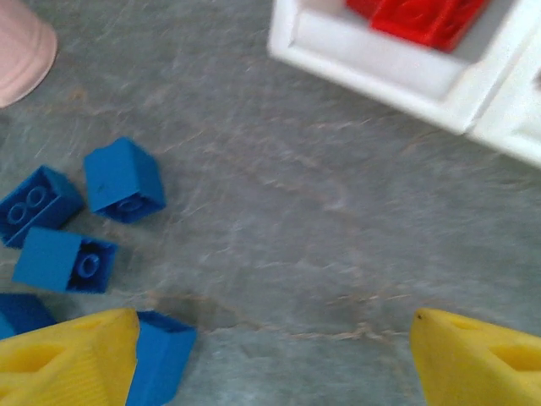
Operator: If the robot clears objects from right to left in the image, which does it pick first, the blue lego located at <124, 188> or the pink cup?
a. the pink cup
b. the blue lego
Robot: b
Operator: Would a small move of the gripper to the camera's right take it farther from the blue brick located at <59, 261>?
a. no
b. yes
Robot: b
Operator: Judging by the camera image, is 'the gripper is not to the right of the blue lego located at <124, 188>' false or true?
a. false
b. true
Robot: a
Operator: Which of the image's two halves, right or left, should you print if you want the pink cup out of the print?
a. left
b. right
Robot: b
Operator: Sweeping your gaze up the frame from its lower edge, which would you notice first, the blue brick located at <59, 261> or the pink cup?
a. the blue brick
b. the pink cup
Robot: a
